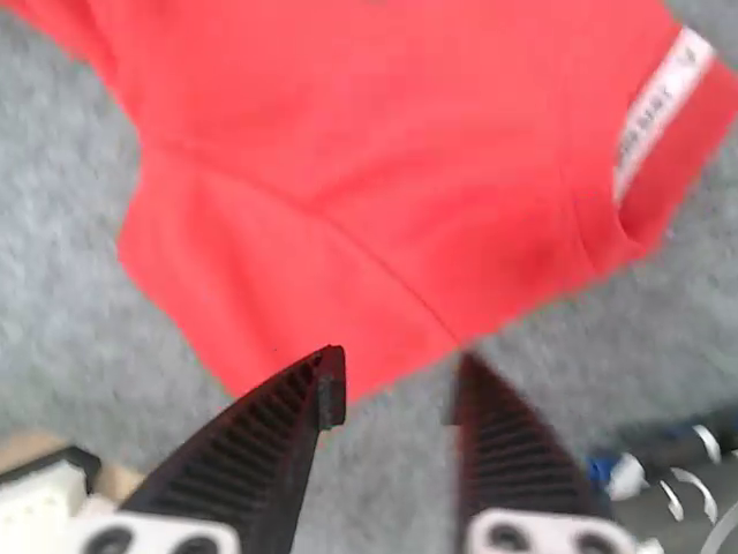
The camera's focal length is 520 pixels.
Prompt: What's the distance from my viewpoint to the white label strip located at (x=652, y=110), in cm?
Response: 17.9 centimetres

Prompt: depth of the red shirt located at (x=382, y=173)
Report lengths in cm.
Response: 19.4 centimetres

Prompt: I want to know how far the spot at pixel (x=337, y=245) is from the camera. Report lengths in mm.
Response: 201 millimetres

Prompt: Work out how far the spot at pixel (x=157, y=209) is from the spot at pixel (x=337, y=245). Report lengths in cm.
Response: 6.7 centimetres

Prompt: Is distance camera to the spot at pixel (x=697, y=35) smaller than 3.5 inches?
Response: No

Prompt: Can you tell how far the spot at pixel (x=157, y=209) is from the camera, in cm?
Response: 19.2 centimetres

